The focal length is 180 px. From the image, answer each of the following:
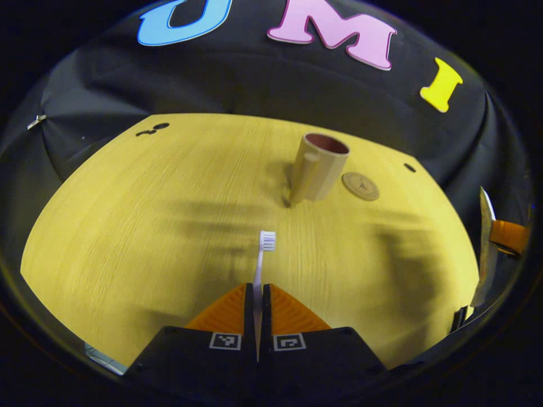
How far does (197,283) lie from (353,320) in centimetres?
19.9

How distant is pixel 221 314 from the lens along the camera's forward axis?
3.35 inches

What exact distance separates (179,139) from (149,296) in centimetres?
39.3

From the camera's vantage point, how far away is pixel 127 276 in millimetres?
154

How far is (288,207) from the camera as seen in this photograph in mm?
280

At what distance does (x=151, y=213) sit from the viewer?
0.23 meters

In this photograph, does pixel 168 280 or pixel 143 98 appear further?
pixel 143 98

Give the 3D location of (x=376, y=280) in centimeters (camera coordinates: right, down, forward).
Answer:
(15.3, 12.3, 20.7)

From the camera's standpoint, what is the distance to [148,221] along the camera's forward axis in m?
0.22

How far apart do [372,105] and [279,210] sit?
490 millimetres

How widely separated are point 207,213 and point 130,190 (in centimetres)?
16.2

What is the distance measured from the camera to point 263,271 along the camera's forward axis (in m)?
0.20

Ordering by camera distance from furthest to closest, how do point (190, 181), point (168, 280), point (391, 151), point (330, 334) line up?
point (391, 151) > point (190, 181) > point (168, 280) > point (330, 334)

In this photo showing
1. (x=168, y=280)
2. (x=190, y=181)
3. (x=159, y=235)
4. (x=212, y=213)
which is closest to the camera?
(x=168, y=280)

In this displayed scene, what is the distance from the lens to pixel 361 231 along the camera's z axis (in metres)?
0.27

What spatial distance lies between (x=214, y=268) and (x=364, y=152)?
1.687 feet

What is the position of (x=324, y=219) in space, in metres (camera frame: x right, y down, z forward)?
(0.084, 0.028, 0.274)

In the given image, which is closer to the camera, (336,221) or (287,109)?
(336,221)

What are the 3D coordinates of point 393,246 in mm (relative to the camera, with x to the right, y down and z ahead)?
(214, 81, 255)

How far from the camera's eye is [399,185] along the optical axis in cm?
39.0

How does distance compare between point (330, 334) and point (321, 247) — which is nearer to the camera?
point (330, 334)

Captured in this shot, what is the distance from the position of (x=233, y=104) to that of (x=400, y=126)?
56.0cm

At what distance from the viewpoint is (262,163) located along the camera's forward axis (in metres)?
0.35
